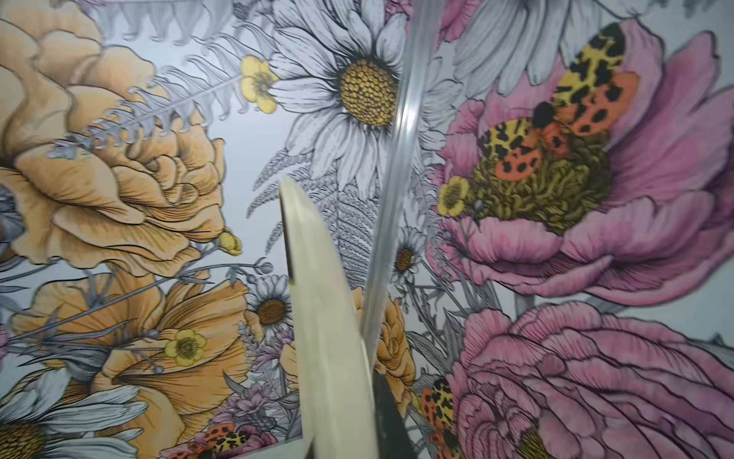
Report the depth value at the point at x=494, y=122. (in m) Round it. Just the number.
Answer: 0.34
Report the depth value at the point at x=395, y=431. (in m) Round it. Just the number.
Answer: 0.07
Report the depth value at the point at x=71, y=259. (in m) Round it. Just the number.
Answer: 0.34
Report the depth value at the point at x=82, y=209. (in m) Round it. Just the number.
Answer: 0.33
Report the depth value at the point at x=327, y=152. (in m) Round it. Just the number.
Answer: 0.45
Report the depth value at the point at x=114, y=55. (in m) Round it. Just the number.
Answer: 0.31
